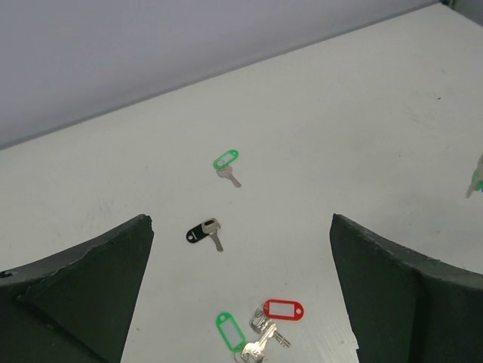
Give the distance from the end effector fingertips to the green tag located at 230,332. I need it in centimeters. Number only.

25.8

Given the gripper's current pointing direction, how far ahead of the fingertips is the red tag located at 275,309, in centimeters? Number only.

3.2

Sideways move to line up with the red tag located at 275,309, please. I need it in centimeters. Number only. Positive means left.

-4.1

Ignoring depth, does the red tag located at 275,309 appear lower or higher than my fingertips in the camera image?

lower

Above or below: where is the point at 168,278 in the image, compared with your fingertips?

below

